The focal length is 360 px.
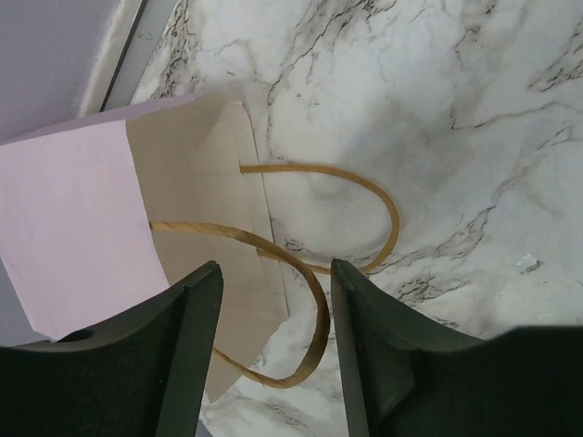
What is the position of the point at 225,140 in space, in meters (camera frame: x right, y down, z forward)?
(-0.039, -0.046, 0.216)

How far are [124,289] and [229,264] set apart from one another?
56 millimetres

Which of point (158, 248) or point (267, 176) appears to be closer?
point (158, 248)

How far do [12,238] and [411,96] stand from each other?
27.3cm

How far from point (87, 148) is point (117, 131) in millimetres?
26

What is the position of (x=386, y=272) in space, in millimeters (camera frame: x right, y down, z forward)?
(54, 31, 205)

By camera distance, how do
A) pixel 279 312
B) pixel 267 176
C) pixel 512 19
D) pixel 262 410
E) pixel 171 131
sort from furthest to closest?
1. pixel 262 410
2. pixel 279 312
3. pixel 267 176
4. pixel 171 131
5. pixel 512 19

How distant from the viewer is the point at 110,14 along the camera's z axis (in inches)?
9.65

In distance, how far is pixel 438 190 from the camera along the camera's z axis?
0.175 m

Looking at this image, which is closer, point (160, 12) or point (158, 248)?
point (158, 248)

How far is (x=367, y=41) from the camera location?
168mm

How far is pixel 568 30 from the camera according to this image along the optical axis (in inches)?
5.18

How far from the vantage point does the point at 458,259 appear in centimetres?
18.1

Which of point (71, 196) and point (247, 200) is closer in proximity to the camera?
point (71, 196)

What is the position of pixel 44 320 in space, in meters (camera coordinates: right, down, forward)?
(-0.191, 0.079, 0.278)

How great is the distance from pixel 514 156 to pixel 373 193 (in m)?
0.066

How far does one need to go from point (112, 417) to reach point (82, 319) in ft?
0.678

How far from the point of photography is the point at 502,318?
0.588 ft

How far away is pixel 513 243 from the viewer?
165mm

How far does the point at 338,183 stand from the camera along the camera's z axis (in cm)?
20.1

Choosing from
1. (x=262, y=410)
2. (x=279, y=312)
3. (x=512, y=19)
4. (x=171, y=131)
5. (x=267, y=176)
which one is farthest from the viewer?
(x=262, y=410)

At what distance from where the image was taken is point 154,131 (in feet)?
0.526

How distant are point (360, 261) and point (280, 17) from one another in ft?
0.450
